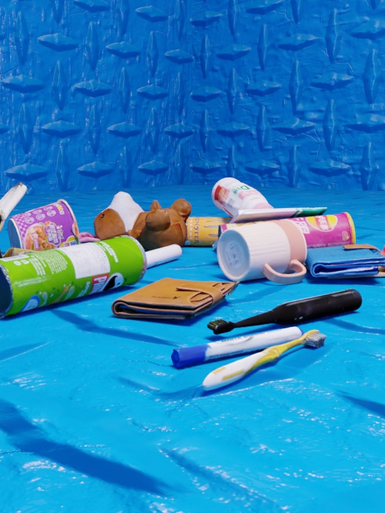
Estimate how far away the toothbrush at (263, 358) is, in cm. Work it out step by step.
Edges: (201, 385), (324, 334)
Physical span across the view ~ 11.6 cm
Apparent span = sqrt((324 - 201)**2 + (385 - 334)**2) = 133 px
Focal length ~ 650 px
Distance = focal length * physical span / apparent span = 650 * 11.6 / 133 = 56.7 cm
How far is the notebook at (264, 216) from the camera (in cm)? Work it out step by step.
Edges: (220, 225), (325, 207)
Physical span across the view ~ 18.8 cm
Apparent span = sqrt((325 - 220)**2 + (225 - 207)**2) = 107 px
Distance = focal length * physical span / apparent span = 650 * 18.8 / 107 = 114.2 cm
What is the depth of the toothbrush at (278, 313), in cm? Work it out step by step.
Edges: (211, 329), (361, 297)
Physical span across the view ~ 16.6 cm
Apparent span = sqrt((361 - 211)**2 + (329 - 297)**2) = 153 px
Distance = focal length * physical span / apparent span = 650 * 16.6 / 153 = 70.5 cm
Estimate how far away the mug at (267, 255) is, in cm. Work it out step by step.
Edges: (215, 250), (307, 250)
Physical span across the view ~ 13.3 cm
Apparent span = 307 - 215 = 92 px
Distance = focal length * physical span / apparent span = 650 * 13.3 / 92 = 94.0 cm
